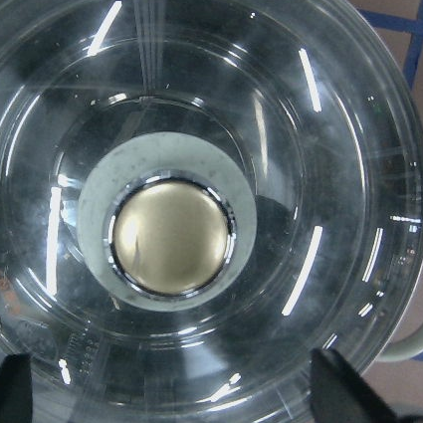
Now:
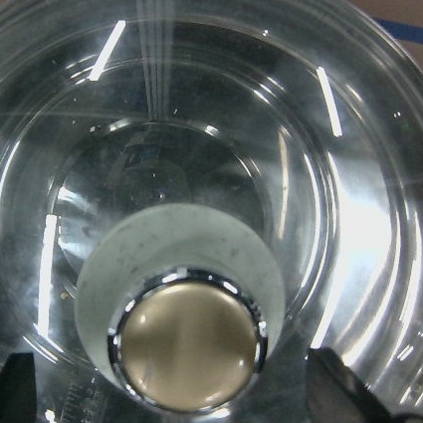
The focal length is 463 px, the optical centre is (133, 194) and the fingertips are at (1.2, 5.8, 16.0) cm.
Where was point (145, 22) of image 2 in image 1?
out of view
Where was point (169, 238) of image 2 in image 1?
[156, 160]
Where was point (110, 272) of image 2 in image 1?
[107, 191]
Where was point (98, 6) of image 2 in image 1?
out of view
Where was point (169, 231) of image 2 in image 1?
[156, 154]
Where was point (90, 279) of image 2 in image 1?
[89, 198]
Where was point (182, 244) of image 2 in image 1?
[167, 164]
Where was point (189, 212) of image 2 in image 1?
[173, 138]
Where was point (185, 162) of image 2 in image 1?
[177, 129]
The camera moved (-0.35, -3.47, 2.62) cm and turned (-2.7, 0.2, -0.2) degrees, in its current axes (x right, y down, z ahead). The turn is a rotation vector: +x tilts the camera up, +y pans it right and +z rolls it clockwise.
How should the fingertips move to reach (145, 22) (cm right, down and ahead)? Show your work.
Same point in image 1: out of view, so can't triangulate
Depth by eye ≈ 18.2 cm
Right of the camera = (x - centre x) × depth / focal length = (145 - 133) × 18.2 / 463 = 0.5 cm
Down from the camera = (y - centre y) × depth / focal length = (22 - 194) × 18.2 / 463 = -6.8 cm
Offset = (right, down, depth) - fingertips = (0.5, -6.8, 18.2) - (1.2, 5.8, 16.0) = (-0.7, -12.6, 2.2) cm
Between the fingers? no
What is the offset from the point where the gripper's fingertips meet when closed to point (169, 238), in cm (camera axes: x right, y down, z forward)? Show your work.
Same point in image 1: (156, 160)
Lens distortion: small
With the camera's turn undone = (156, 160) rotated by (2.7, -0.2, 0.2) degrees = (155, 138)
Disparity in y = 138 - 238 = -100 px
Pixels from centre = 138 - 194 = -56 px
Depth = (focal length × move down - pixels from centre × move ahead) / disparity = (463 × (-3.47) - (-56) × 2.62) / (-100) = (-1606.61 - (-146.72)) / (-100) = -1459.89 / (-100) = 14.6 cm
Right of the camera = (x - centre x) × depth / focal length = (169 - 133) × 14.6 / 463 = 1.1 cm
Down from the camera = (y - centre y) × depth / focal length = (238 - 194) × 14.6 / 463 = 1.4 cm
Offset = (right, down, depth) - fingertips = (1.1, 1.4, 14.6) - (1.2, 5.8, 16.0) = (-0.1, -4.4, -1.4) cm
Between the fingers? no
